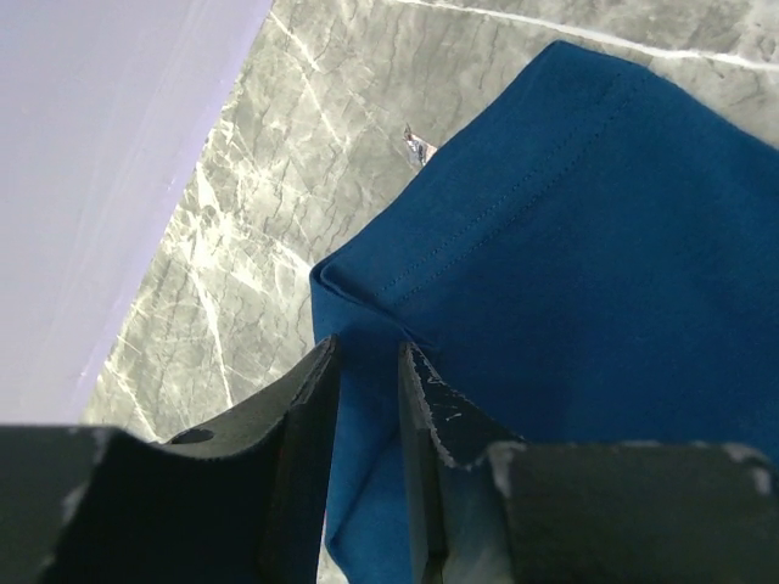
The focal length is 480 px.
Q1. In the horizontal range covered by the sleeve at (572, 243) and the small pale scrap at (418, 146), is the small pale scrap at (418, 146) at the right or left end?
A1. Left.

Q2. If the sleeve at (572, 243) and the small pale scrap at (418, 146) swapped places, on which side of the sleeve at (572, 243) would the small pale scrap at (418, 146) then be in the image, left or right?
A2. Right.

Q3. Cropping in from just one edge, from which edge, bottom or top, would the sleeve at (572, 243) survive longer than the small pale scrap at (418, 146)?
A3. Top.

